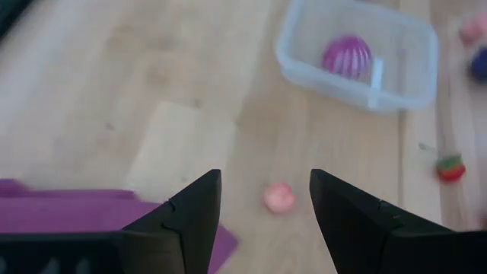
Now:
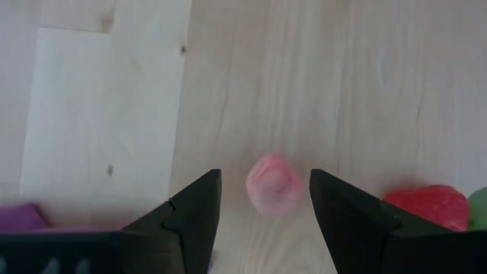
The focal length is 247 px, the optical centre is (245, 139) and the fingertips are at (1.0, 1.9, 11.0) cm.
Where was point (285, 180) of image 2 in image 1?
[287, 194]
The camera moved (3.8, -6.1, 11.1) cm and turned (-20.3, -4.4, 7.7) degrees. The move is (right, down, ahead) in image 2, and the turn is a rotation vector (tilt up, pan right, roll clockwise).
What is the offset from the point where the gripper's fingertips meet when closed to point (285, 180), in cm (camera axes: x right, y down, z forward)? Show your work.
In image 1: (287, 194)
Lens distortion: small
Without the rotation = (287, 194) rotated by (20.3, 4.4, -7.7) degrees = (308, 98)
Disparity in y = 98 - 180 = -82 px
Pixels from centre = 98 - 139 = -41 px
Depth = (focal length * move down - pixels from centre * move ahead) / disparity = (247 * (-6.1) - (-41) * 11.1) / (-82) = (-1506.7 - (-455.1)) / (-82) = -1051.6 / (-82) = 12.8 cm
Right of the camera = (x - centre x) * depth / focal length = (285 - 245) * 12.8 / 247 = 2.1 cm
Down from the camera = (y - centre y) * depth / focal length = (180 - 139) * 12.8 / 247 = 2.1 cm
From the fingertips = (right, down, depth) - fingertips = (2.1, 2.1, 12.8) - (1.0, 1.9, 11.0) = (1.1, 0.2, 1.8) cm
Between the fingers? no
